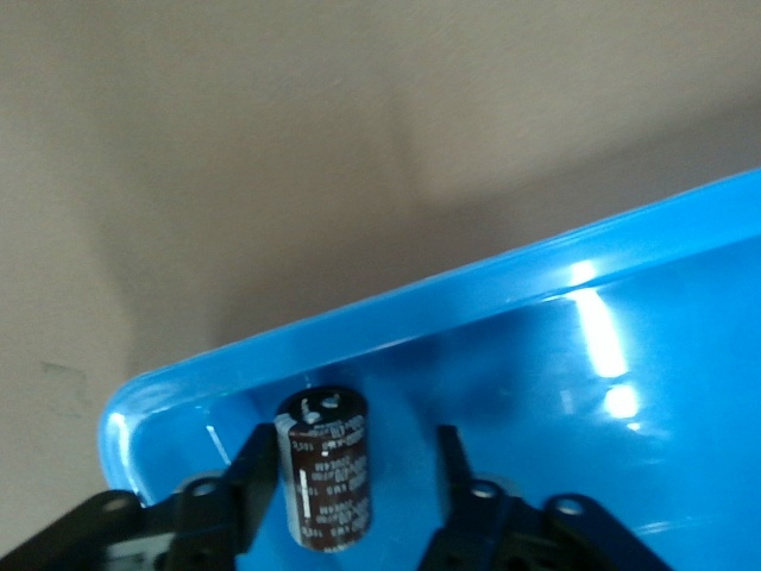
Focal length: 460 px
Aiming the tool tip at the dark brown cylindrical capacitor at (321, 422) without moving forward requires 0.8 centimetres to the left and 2.5 centimetres up.
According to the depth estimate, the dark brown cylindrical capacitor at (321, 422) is 13.8 centimetres from the camera.
